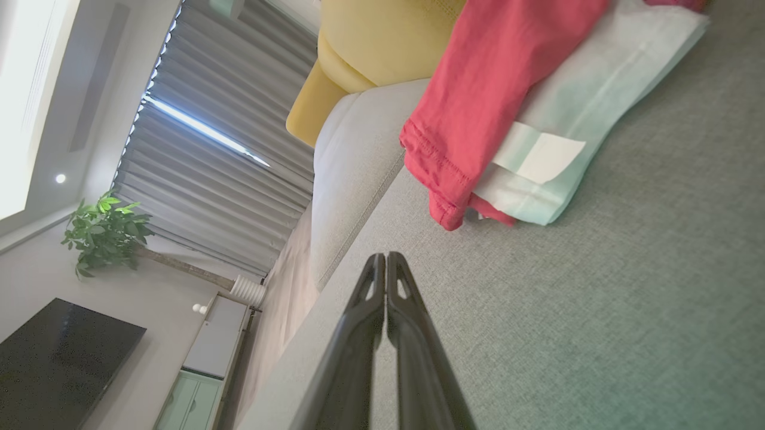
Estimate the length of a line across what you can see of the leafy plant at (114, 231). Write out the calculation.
Physical size ≈ 82.8 cm
Edge pixels: (63, 244), (144, 224)
Size in the image = √((144 - 63)² + (244 - 224)²) = 83 px
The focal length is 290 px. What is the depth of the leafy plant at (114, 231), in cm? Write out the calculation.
Distance from the camera = focal length · physical size / size in the image = 290 · 82.8 / 83 = 289.3 cm
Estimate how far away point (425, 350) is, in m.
0.07
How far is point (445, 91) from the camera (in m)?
0.21
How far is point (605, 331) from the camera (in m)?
0.12
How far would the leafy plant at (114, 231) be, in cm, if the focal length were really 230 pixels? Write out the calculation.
Distance from the camera = focal length · physical size / size in the image = 230 · 82.8 / 83 = 229.4 cm
